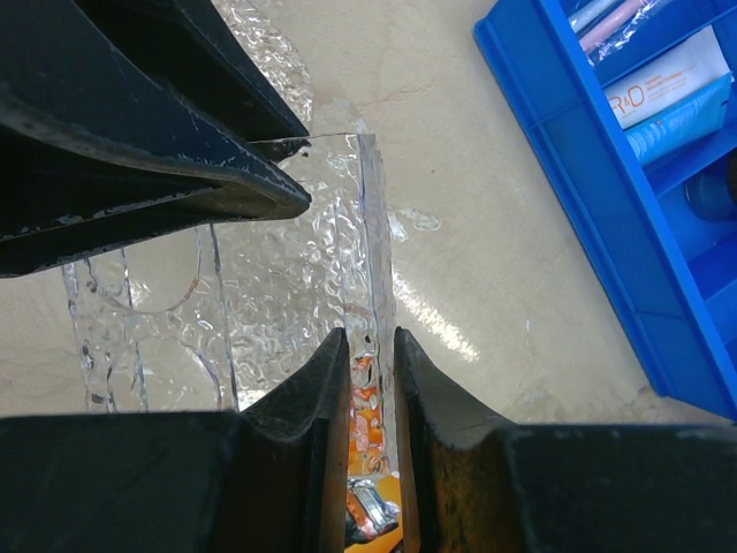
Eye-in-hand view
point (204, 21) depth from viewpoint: 3.5 inches
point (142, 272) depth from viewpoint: 5.5 inches
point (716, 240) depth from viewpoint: 14.8 inches
